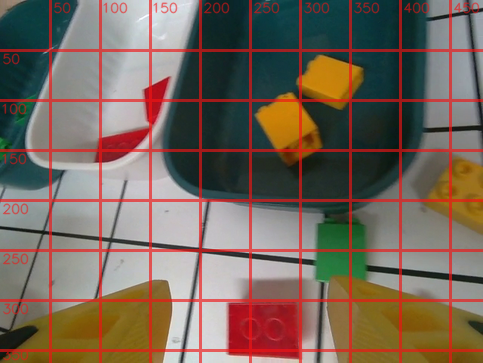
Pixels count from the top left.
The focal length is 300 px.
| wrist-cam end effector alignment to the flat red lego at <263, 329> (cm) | right: 1.2 and down: 9.4 |
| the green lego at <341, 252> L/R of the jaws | right |
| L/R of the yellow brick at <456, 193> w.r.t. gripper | right |
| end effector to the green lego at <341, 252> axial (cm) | 8.5 |
